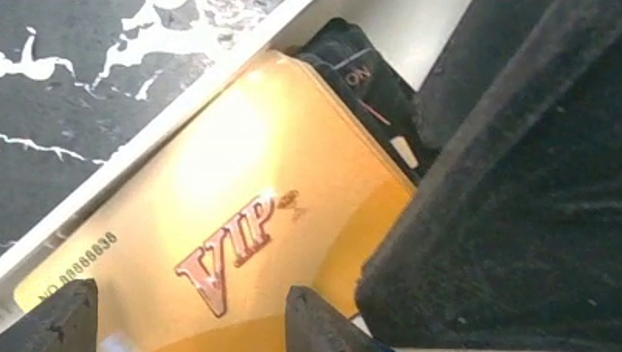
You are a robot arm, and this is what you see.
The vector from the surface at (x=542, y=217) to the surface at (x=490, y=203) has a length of 6 mm.
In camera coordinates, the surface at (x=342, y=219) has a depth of 151 mm.
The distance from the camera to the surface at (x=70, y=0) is 205 mm.
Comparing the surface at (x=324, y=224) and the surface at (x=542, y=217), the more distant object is the surface at (x=324, y=224).
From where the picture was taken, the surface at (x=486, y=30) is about 141 mm away.
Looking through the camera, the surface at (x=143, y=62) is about 208 mm away.
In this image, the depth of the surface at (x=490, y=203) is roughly 89 mm.
